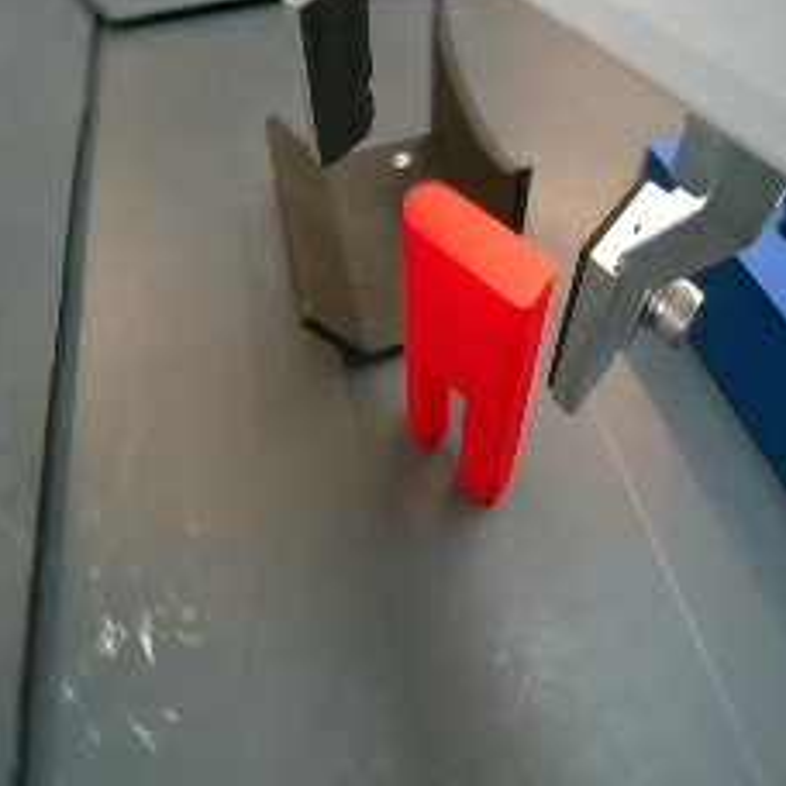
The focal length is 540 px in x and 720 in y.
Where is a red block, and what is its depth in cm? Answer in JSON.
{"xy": [477, 294], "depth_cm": 16.6}
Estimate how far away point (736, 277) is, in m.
0.240
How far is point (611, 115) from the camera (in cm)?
36.7
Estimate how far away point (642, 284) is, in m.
0.111
